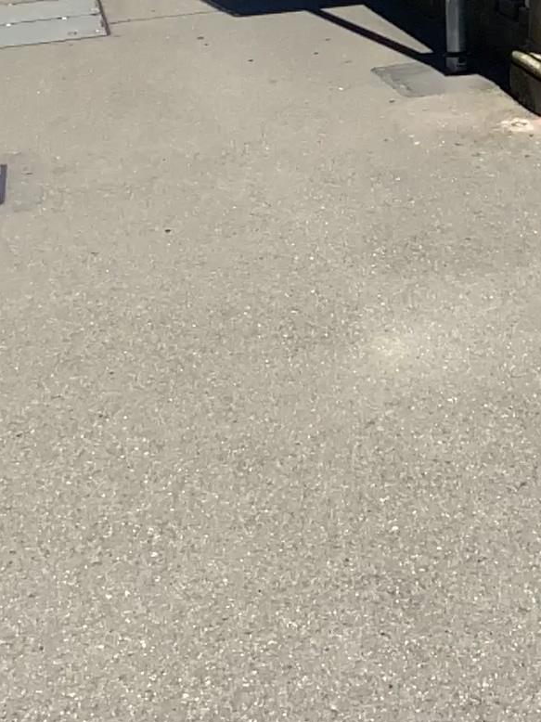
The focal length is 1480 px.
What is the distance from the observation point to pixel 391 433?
2922 mm

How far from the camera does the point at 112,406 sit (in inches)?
124

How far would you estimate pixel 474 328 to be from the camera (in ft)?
11.1

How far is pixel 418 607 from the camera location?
2369mm

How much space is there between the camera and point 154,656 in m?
2.31

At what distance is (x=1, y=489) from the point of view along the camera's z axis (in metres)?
2.85

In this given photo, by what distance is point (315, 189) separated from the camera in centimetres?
453

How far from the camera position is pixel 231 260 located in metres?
3.96
